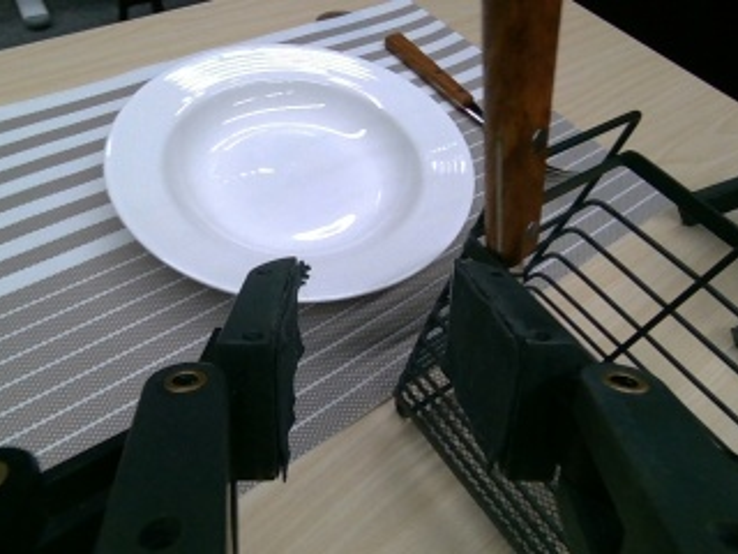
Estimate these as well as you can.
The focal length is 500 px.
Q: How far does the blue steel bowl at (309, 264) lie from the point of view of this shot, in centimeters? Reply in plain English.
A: There isn't a blue steel bowl in this view.
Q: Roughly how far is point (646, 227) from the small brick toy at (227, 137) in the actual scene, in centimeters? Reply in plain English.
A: No small brick toy in view, so I can't say.
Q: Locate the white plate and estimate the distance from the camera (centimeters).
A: (291, 162), 32 cm
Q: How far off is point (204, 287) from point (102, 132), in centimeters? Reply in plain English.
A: The distance is about 14 cm.
